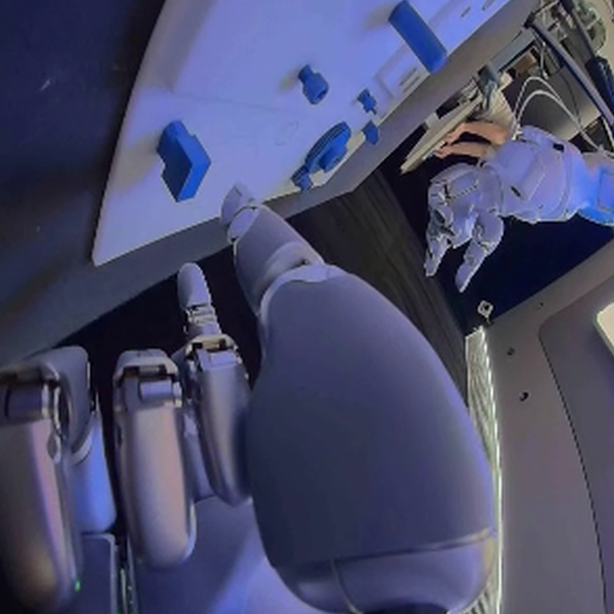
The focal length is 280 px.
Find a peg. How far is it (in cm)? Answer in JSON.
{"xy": [184, 159], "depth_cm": 11.4}
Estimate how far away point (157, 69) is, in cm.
8.5
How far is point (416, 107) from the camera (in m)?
0.429
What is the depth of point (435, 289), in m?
2.317
